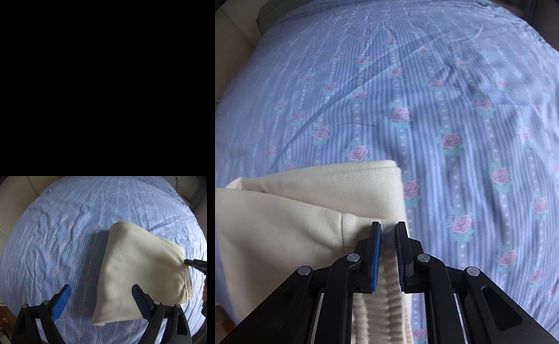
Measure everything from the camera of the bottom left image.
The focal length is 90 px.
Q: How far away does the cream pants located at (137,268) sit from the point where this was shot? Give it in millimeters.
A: About 186 millimeters
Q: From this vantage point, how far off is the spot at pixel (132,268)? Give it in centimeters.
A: About 18.7 centimeters
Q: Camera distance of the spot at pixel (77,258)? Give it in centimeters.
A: About 23.6 centimeters
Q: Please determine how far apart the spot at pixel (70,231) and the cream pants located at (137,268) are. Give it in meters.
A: About 0.240 meters
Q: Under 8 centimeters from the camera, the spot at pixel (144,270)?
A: No
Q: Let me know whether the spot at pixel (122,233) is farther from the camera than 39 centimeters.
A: No
